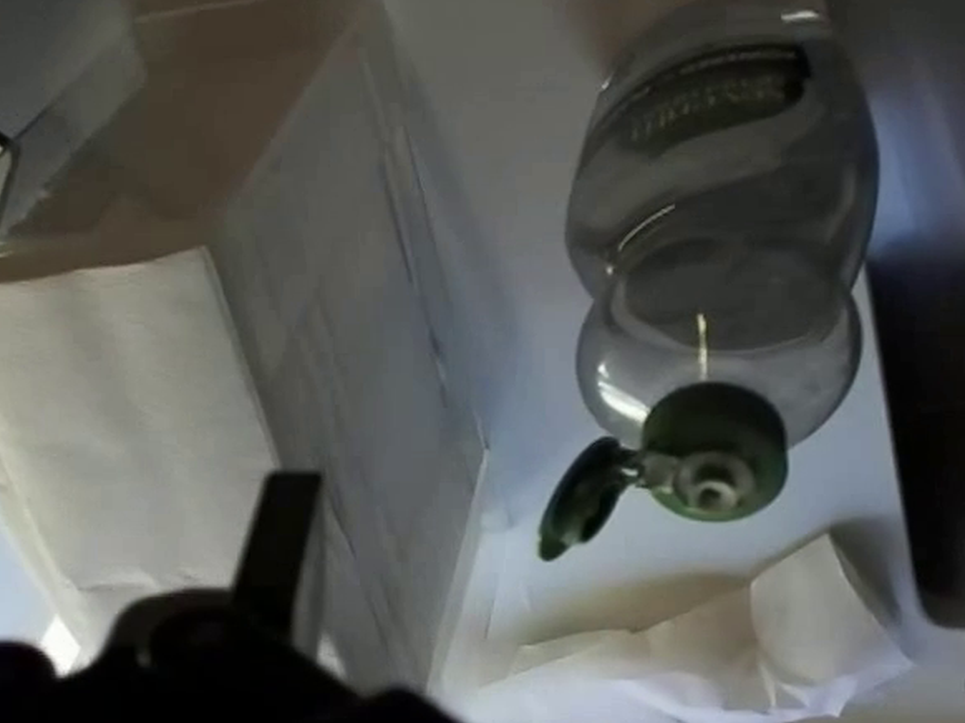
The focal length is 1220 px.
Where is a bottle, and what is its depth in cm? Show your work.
Location: (730, 166)
Opposite edges: (576, 268), (850, 289)
Apparent span = √((850 - 576)² + (289 - 268)²) = 275 px
Actual span ≈ 7.0 cm
Depth = focal length · actual span / apparent span = 1220 · 7.0 / 275 = 31.1 cm
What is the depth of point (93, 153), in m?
0.369
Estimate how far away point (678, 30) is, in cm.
39.8
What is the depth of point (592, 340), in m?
0.289
